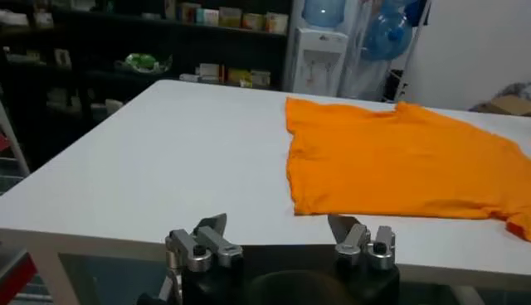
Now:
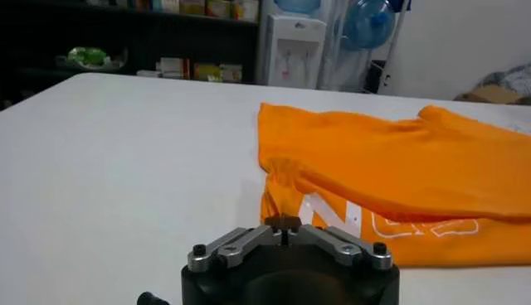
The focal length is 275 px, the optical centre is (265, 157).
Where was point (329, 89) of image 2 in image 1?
[349, 96]
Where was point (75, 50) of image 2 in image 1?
[130, 56]
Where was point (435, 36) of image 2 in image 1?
[454, 48]
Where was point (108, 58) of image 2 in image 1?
[157, 63]
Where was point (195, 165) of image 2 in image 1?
[245, 141]
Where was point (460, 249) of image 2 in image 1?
[398, 191]
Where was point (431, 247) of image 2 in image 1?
[380, 188]
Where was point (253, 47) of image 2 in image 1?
[281, 56]
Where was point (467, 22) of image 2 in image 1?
[487, 35]
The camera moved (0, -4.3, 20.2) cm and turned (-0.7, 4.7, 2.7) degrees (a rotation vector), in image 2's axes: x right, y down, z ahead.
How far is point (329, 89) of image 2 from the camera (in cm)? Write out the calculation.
Same point in image 1: (349, 96)
Lens distortion: small
With the camera's turn undone = (349, 96) rotated by (0.7, -4.7, -2.7) degrees = (322, 90)
Parallax in x = 322 - 329 = -7 px, too small to triangulate
Depth ≈ 200.6 cm
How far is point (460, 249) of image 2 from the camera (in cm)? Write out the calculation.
Same point in image 1: (398, 191)
Lens distortion: small
With the camera's turn undone = (398, 191) rotated by (0.7, -4.7, -2.7) degrees = (372, 181)
Parallax in x = 372 - 460 = -88 px
Pixels from centre = 372 - 265 = 107 px
Depth = (focal length · move right - pixels from centre · move ahead) / parallax = (275 · 0 - 107 · 20.2) / (-88) = (0 - 2161.4) / (-88) = -2161.4 / (-88) = 24.6 cm
